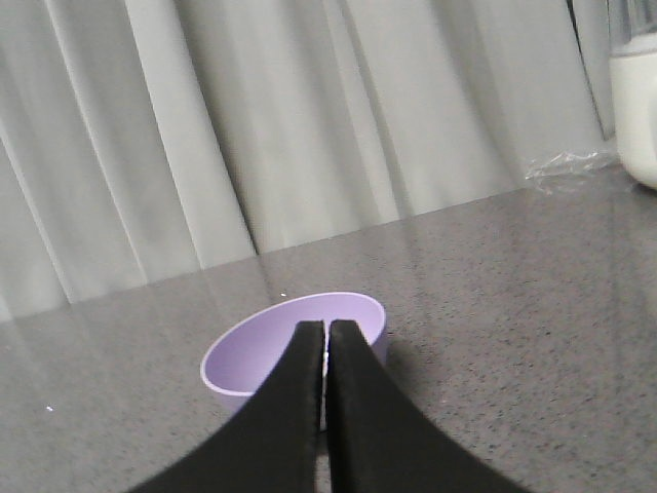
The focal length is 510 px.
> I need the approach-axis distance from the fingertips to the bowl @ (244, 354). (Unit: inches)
9.1 inches
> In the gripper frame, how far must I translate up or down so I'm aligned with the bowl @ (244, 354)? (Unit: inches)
6.2 inches down
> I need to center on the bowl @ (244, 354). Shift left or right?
left
